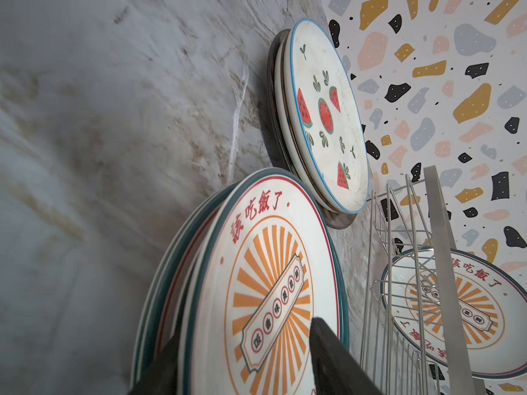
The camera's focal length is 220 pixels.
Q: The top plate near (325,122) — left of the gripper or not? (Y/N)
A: N
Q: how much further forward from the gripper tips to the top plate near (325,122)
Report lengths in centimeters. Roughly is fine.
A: About 21 cm
